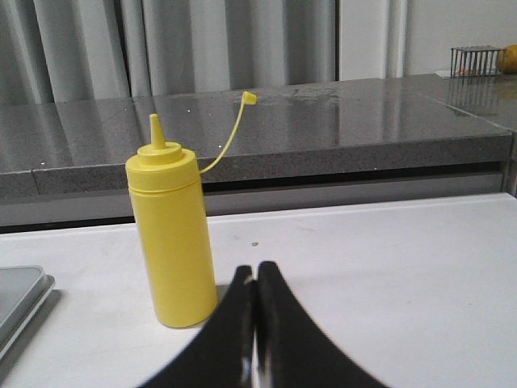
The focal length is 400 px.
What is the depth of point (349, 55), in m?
1.114
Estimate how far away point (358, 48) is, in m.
1.106
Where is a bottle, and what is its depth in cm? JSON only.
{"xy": [166, 191], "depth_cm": 32.8}
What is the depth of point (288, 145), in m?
0.591
